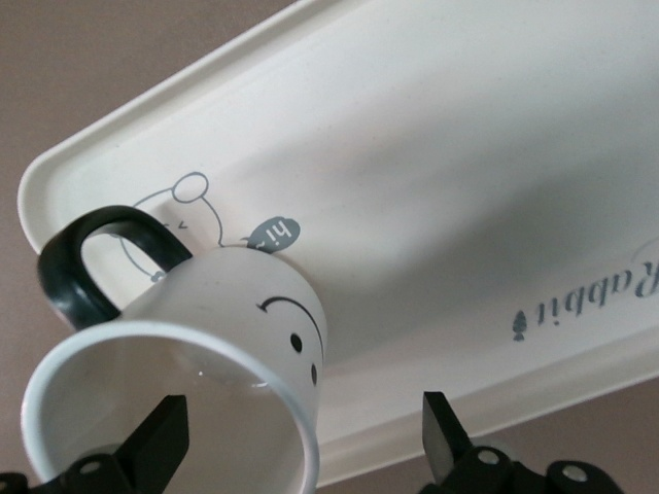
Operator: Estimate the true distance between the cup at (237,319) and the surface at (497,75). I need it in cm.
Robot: My estimate is 14.2 cm.
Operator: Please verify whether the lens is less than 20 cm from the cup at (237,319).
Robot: yes
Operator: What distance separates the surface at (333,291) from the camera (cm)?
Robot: 20.0 cm from the camera.
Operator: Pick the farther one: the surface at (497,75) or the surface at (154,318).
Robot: The surface at (497,75) is more distant.
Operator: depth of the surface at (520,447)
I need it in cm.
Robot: It's roughly 22.5 cm from the lens.
